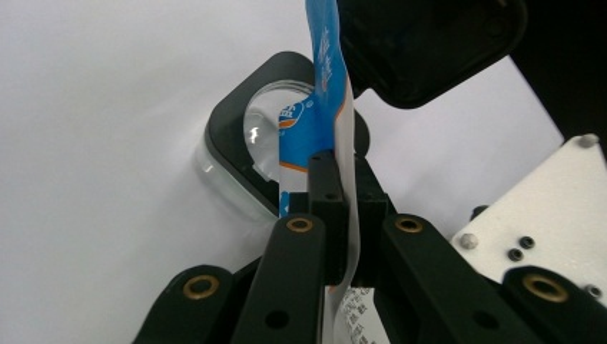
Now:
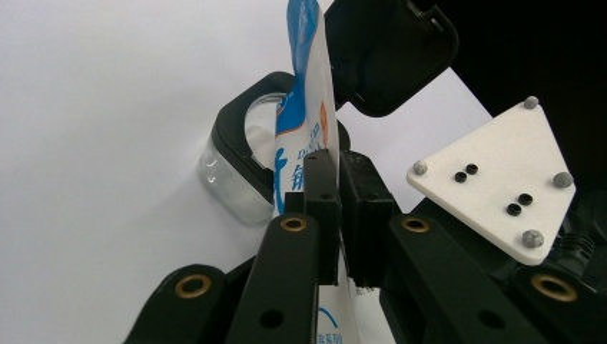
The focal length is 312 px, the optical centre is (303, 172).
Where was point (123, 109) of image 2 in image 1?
[102, 90]
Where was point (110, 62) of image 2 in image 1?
[82, 29]
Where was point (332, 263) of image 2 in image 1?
on the gripper
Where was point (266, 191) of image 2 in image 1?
[272, 206]
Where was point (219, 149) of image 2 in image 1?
[215, 156]
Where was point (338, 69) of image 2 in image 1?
[360, 48]
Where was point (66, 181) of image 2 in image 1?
[43, 181]
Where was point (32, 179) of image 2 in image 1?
[1, 182]
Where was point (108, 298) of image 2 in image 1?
[102, 309]
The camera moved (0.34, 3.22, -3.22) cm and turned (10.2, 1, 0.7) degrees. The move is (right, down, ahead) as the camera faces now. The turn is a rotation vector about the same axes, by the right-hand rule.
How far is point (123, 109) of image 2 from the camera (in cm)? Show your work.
Match in image 1: (102, 90)
Lens distortion: small
With the camera's turn undone = (102, 90) rotated by (-10.2, -1, -0.7) degrees = (100, 149)
Parallax in y = 149 − 109 = 40 px
Pixels from centre = 149 − 172 = -23 px
Depth = (focal length × move down − pixels from centre × move ahead) ÷ parallax = (312 × 3.22 − (-23) × (-3.22)) ÷ 40 = (1004.64 − 74.06) ÷ 40 = 930.58 ÷ 40 = 23.3 cm
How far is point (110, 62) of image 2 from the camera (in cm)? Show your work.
Match in image 1: (82, 29)
Lens distortion: small
With the camera's turn undone = (82, 29) rotated by (-10.2, -1, -0.7) degrees = (86, 93)
Parallax in y = 93 − 62 = 31 px
Pixels from centre = 93 − 172 = -79 px
Depth = (focal length × move down − pixels from centre × move ahead) ÷ parallax = (312 × 3.22 − (-79) × (-3.22)) ÷ 31 = (1004.64 − 254.38) ÷ 31 = 750.26 ÷ 31 = 24.2 cm
